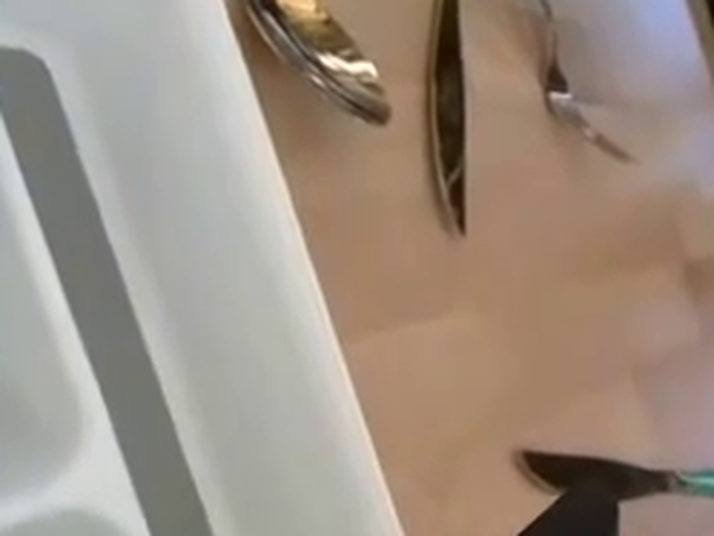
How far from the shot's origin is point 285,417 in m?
0.250

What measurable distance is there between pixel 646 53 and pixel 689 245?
0.411 feet

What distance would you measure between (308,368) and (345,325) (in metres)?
0.061

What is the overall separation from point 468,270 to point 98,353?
0.164 meters

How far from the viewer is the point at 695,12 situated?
65.4 cm

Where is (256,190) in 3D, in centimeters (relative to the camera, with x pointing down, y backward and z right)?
(-2.0, -25.7, -2.5)

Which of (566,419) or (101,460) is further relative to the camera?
(566,419)

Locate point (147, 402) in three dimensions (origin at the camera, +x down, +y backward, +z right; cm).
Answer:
(3.4, -24.6, -5.0)

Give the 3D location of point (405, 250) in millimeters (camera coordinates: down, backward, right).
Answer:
(-6, -343, 19)

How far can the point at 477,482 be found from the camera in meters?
0.331

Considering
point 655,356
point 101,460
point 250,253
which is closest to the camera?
point 101,460

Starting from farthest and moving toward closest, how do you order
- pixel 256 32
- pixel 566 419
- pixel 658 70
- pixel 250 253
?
pixel 658 70 > pixel 566 419 > pixel 256 32 > pixel 250 253

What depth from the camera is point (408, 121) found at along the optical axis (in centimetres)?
36.9

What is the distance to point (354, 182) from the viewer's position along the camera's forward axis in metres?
0.336

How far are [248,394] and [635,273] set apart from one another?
27.7 cm

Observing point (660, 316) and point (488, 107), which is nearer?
point (488, 107)

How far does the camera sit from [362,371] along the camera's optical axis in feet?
1.011

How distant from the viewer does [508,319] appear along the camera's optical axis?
375 mm

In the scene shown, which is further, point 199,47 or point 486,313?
point 486,313

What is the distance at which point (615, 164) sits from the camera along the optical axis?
1.603ft

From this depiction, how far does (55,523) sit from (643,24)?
0.501 meters

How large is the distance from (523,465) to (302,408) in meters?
0.133

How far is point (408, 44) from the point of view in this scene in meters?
0.385
